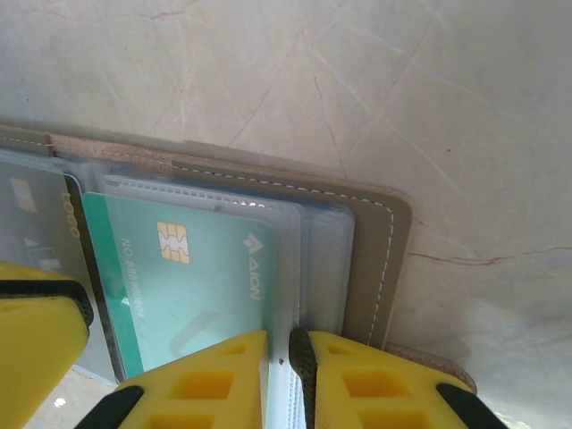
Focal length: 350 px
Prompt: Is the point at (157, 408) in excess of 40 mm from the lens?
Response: yep

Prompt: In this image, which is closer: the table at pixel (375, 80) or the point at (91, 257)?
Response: That's the table at pixel (375, 80).

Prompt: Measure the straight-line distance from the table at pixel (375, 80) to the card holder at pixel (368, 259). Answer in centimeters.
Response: 3.8 cm

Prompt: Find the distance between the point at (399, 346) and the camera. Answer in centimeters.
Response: That's 8.9 cm.

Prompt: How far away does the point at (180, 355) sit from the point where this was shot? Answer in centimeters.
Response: About 10.8 cm.

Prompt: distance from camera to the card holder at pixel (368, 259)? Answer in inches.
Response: Somewhere near 3.1 in.

